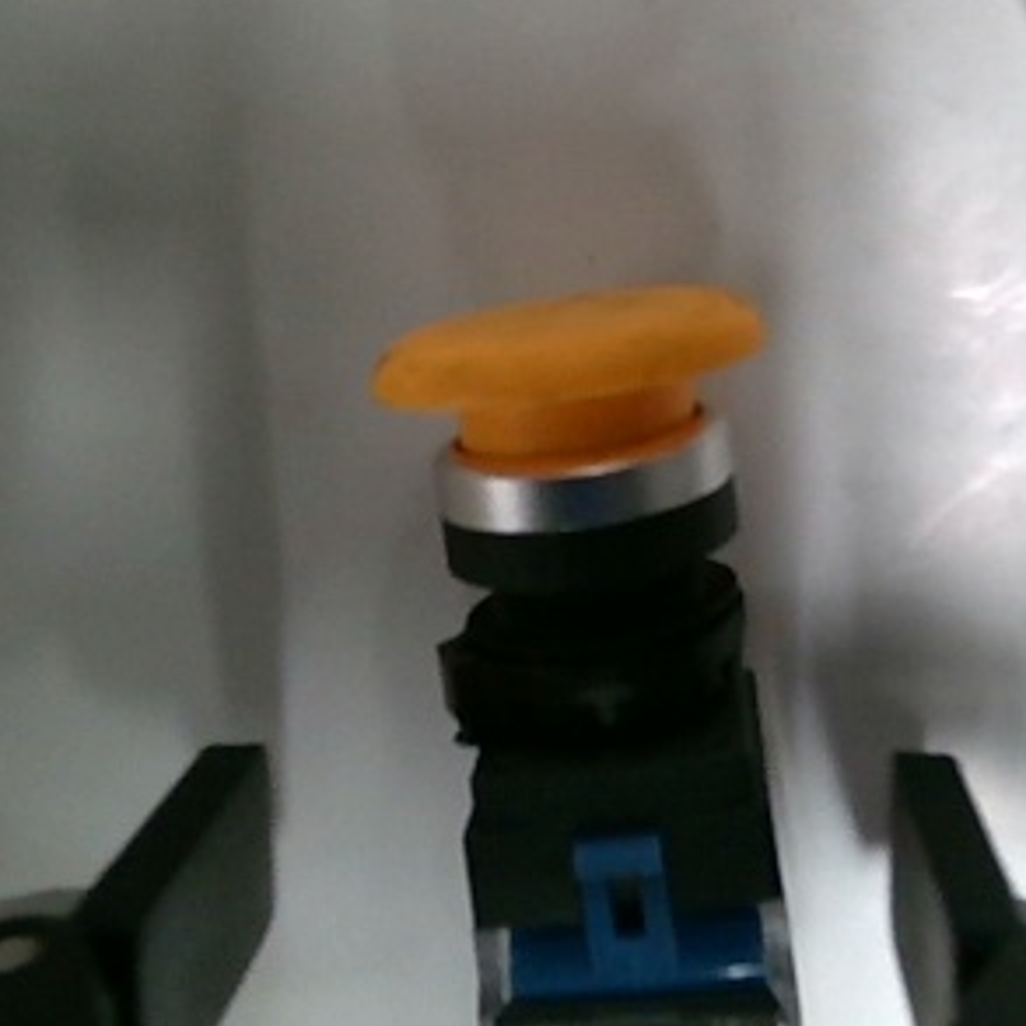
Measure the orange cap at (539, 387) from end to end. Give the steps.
True size ≈ 3.3 cm
Endpoints: (396, 407), (733, 362)
Apparent size = √((733 − 396)² + (407 − 362)²) = 340 px
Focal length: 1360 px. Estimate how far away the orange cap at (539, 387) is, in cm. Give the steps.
Depth = focal length × true size / apparent size = 1360 × 3.3 / 340 = 13.2 cm
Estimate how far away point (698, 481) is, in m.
0.131
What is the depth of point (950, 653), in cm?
15.9
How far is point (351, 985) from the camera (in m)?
0.167
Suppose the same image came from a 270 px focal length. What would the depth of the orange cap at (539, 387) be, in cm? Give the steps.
Depth = focal length × true size / apparent size = 270 × 3.3 / 340 = 2.6 cm
